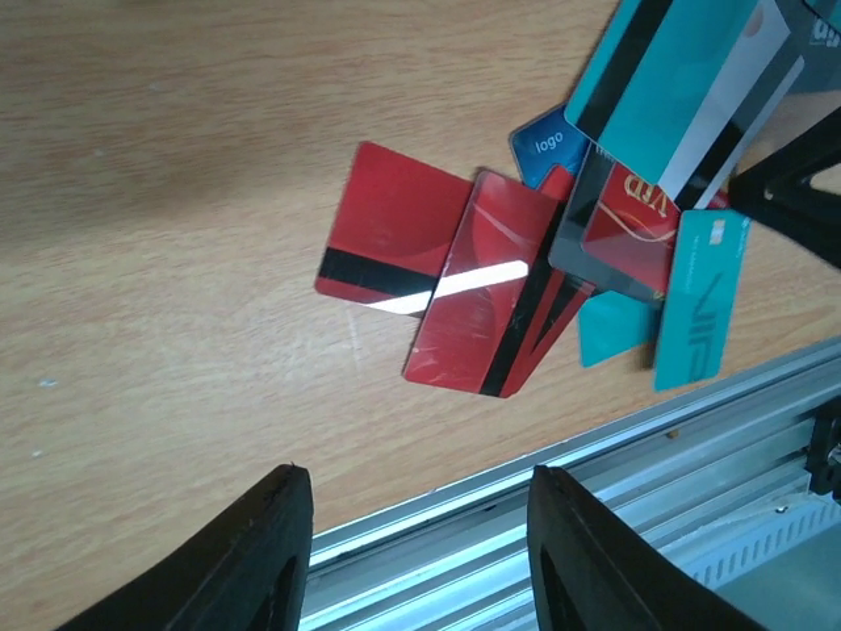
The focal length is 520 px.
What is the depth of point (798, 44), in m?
0.218
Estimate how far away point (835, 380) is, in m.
0.325
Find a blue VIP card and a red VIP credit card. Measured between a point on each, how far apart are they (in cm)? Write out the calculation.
Blue VIP card: at (711, 235), depth ≈ 23.5 cm
Red VIP credit card: at (632, 230), depth ≈ 21.7 cm
Offset across the image ≈ 4.4 cm
Depth offset = 23.5 − 21.7 = 1.8 cm
Distance = √(offset across the image² + depth offset²) = √(4.4² + 1.8²) = 4.8 cm
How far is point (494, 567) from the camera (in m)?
0.261
